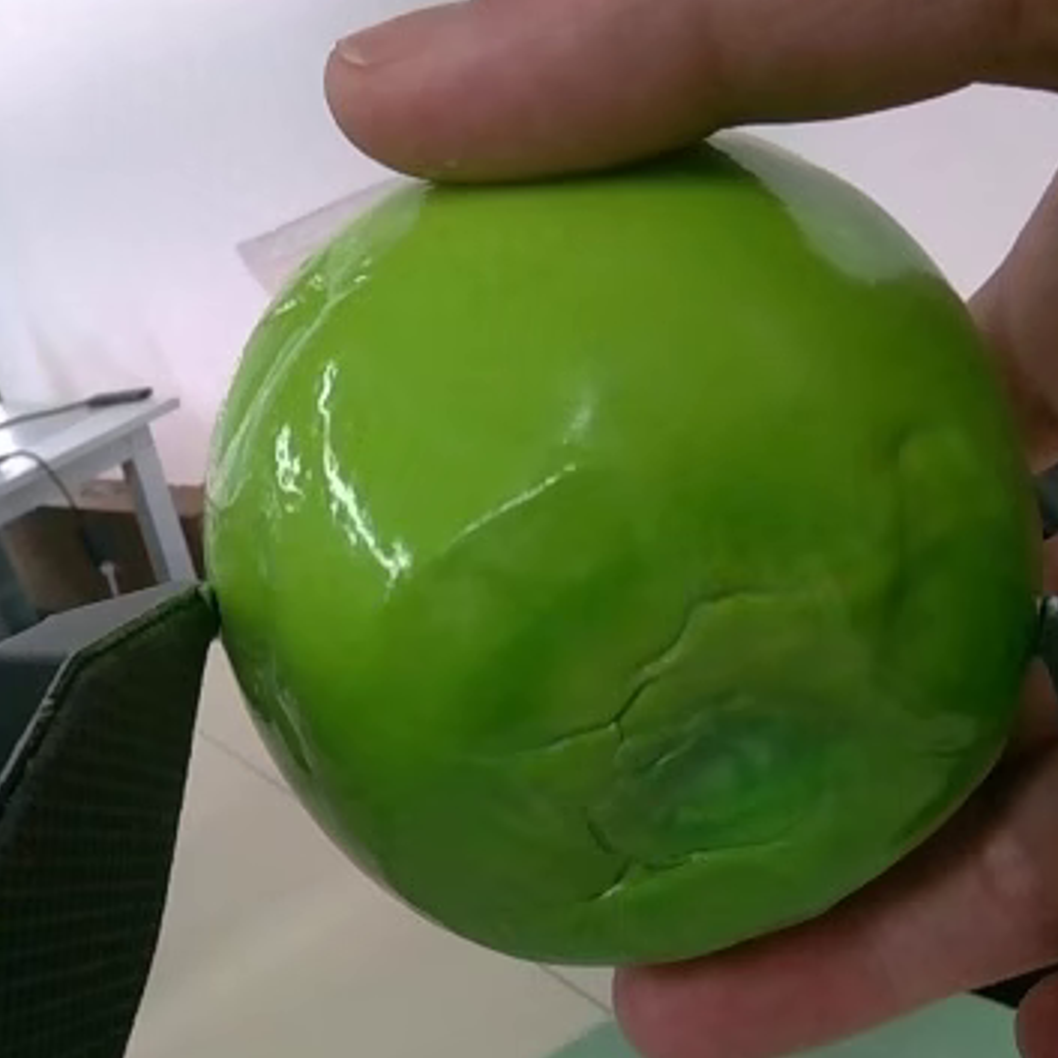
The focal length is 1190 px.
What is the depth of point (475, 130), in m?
0.094
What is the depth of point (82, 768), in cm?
7.3
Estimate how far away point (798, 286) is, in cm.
8.6
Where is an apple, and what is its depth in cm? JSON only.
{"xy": [633, 549], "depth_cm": 8.1}
